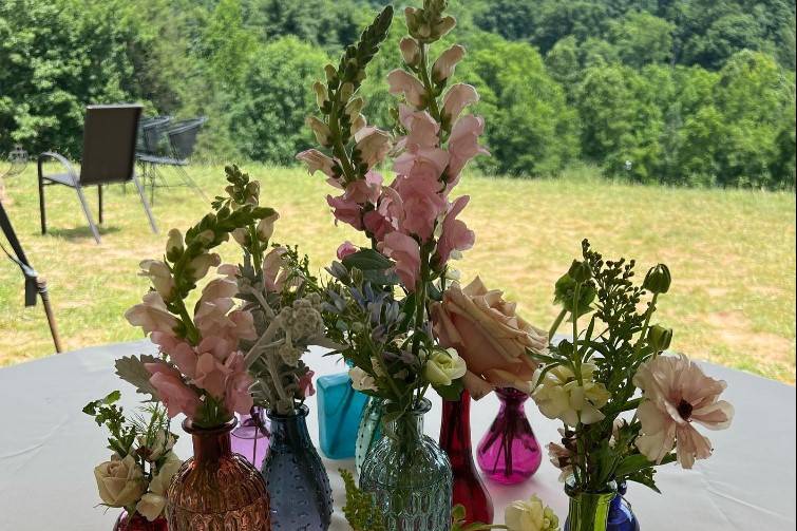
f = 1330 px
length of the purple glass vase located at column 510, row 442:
0.12 metres
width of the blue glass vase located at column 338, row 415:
0.06 metres
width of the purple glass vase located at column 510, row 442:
0.07 metres
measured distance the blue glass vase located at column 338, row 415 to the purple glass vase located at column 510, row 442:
0.23 metres
